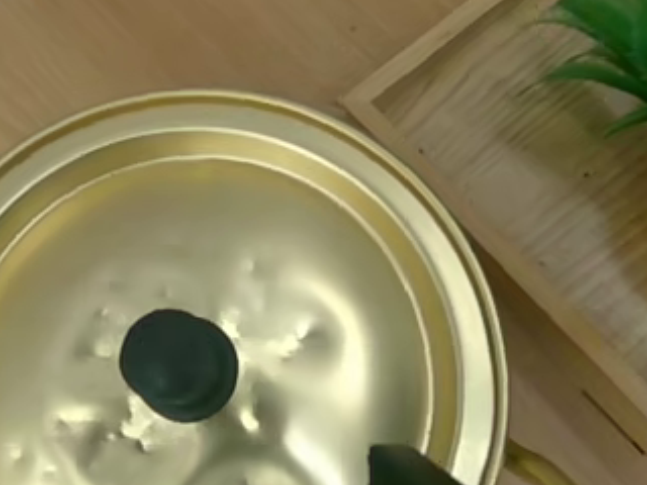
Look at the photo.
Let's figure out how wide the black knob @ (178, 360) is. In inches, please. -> 1.2 inches
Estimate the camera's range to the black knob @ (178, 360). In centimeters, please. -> 18.7 centimeters
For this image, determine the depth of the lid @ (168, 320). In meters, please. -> 0.189 meters
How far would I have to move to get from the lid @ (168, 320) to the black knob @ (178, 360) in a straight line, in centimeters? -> 1.0 centimeters
